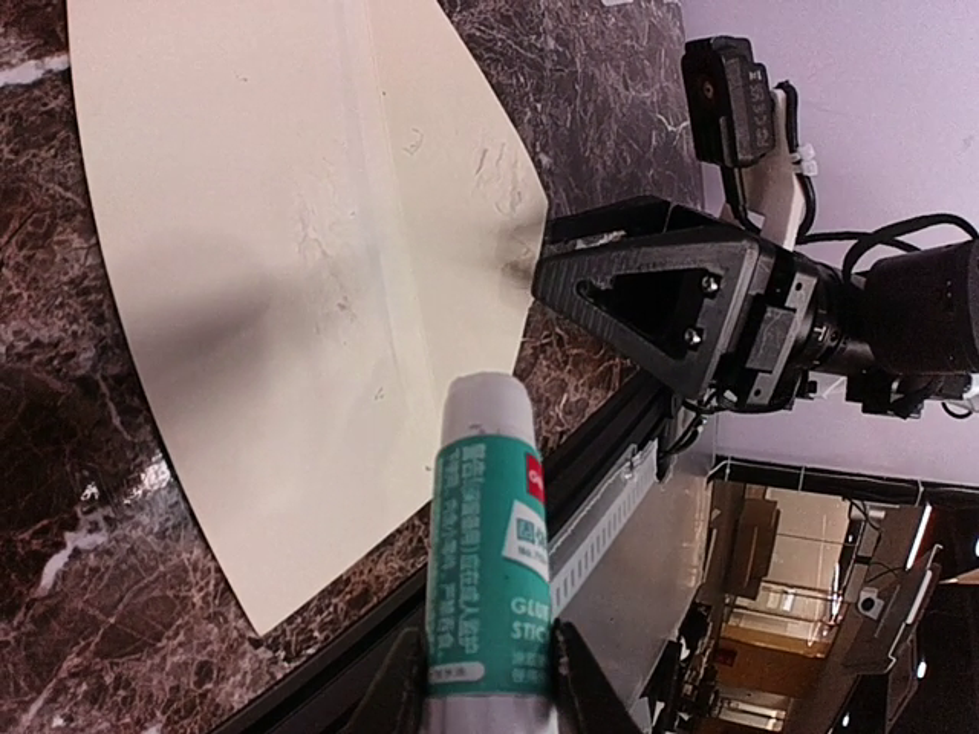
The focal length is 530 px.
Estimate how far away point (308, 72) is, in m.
0.146
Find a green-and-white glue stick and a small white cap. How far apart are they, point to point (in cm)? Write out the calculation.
Green-and-white glue stick: at (487, 604), depth ≈ 8.0 cm
Small white cap: at (487, 404), depth ≈ 11.2 cm
Offset across the image ≈ 3.1 cm
Depth offset = 11.2 - 8.0 = 3.2 cm
Straight-line distance = √(offset across the image² + depth offset²) = √(3.1² + 3.2²) = 4.5 cm
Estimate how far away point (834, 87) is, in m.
0.529
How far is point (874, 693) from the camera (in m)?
3.634
